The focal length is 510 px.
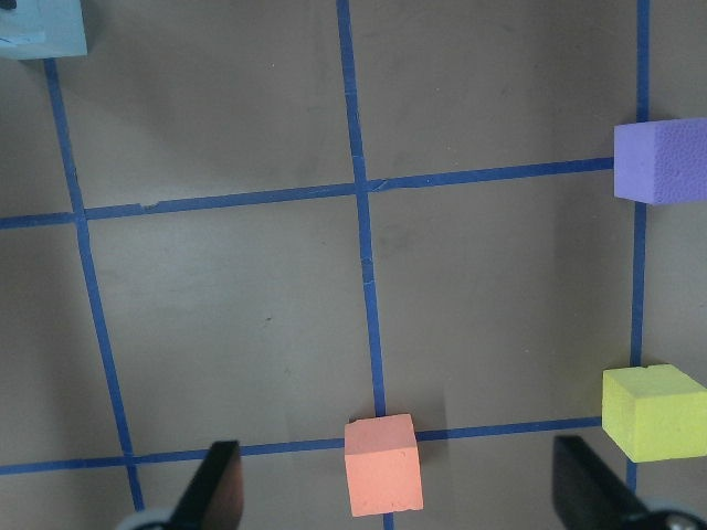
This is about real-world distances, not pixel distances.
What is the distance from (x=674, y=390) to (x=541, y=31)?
309mm

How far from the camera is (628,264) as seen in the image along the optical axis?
0.446 metres

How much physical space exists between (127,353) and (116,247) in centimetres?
9.8

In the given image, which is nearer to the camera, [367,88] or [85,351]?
[367,88]

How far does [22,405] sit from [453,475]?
412 mm

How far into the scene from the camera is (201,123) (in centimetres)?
42.2

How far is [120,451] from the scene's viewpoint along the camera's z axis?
489mm

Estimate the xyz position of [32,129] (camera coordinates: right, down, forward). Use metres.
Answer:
(-0.269, -0.113, 0.425)

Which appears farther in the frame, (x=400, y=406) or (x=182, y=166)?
(x=400, y=406)

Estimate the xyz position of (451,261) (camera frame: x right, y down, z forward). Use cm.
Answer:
(8.3, -0.3, 44.6)

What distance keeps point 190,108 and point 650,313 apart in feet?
1.419

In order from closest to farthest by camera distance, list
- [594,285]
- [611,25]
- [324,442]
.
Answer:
[611,25]
[594,285]
[324,442]

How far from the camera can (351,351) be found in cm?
46.5

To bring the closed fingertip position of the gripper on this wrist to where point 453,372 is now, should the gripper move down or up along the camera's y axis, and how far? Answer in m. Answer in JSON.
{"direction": "down", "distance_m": 0.041}

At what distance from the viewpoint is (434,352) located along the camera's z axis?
46.5cm

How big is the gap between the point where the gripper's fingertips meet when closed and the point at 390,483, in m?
0.293

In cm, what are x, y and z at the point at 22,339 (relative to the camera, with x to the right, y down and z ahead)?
(-30.3, 6.8, 46.5)

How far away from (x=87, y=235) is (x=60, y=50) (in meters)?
0.149

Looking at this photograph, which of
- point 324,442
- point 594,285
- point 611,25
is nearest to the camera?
point 611,25

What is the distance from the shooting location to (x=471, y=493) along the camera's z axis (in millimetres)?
496

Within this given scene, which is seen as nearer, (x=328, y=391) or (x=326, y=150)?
(x=326, y=150)

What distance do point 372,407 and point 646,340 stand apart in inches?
10.01

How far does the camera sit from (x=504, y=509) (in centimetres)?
49.9

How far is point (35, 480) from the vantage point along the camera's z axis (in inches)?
19.55

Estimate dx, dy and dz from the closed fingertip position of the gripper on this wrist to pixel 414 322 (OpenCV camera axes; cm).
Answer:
(4.1, -0.6, 29.9)

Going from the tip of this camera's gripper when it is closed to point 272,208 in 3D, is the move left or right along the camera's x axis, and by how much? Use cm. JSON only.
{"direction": "left", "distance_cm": 8.3}

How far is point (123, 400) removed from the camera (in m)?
0.477
